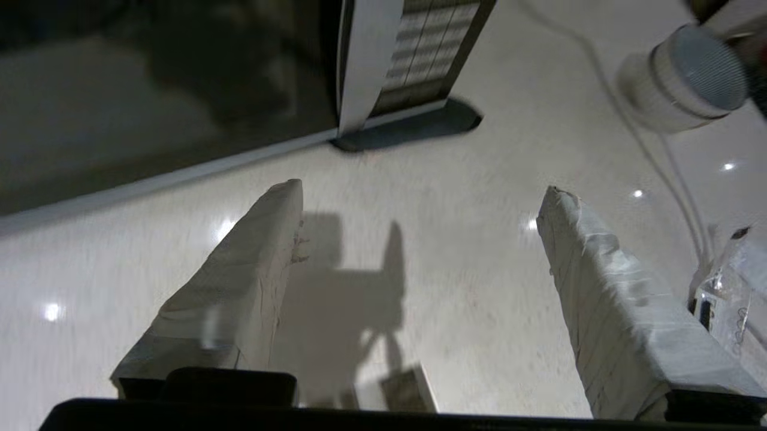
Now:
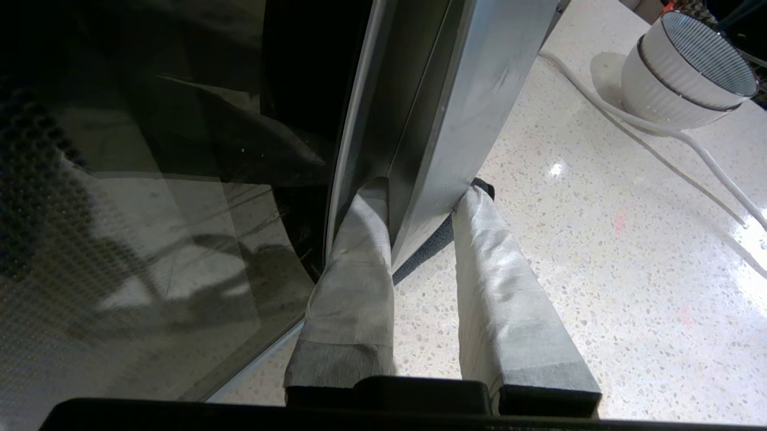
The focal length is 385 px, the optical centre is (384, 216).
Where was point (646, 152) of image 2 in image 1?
[631, 139]
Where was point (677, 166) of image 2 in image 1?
[656, 159]
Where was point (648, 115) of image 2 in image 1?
[642, 110]
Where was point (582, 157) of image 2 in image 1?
[572, 125]
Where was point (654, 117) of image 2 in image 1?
[646, 113]
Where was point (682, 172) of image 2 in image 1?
[658, 165]
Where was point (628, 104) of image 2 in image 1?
[633, 99]
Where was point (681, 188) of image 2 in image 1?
[648, 175]
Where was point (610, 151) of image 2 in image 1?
[601, 129]
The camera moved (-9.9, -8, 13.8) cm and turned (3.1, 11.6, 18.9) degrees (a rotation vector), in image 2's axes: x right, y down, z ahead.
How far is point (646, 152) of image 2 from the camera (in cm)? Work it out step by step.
In image 1: (631, 139)
Lens distortion: small
With the camera's turn undone = (631, 139) rotated by (-3.1, -11.6, -18.9) degrees = (502, 110)
Parallax in x = 502 - 646 = -144 px
Pixels from centre = 502 - 384 = 118 px
Depth = (focal length * move right - pixels from centre * move ahead) / parallax = (385 * (-9.9) - 118 * 13.8) / (-144) = (-3811.5 - 1628.4) / (-144) = -5439.9 / (-144) = 37.8 cm
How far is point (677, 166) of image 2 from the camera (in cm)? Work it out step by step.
In image 1: (656, 159)
Lens distortion: small
With the camera's turn undone = (656, 159) rotated by (-3.1, -11.6, -18.9) degrees = (527, 121)
Parallax in x = 527 - 677 = -150 px
Pixels from centre = 527 - 384 = 143 px
Depth = (focal length * move right - pixels from centre * move ahead) / parallax = (385 * (-9.9) - 143 * 13.8) / (-150) = (-3811.5 - 1973.4) / (-150) = -5784.9 / (-150) = 38.6 cm
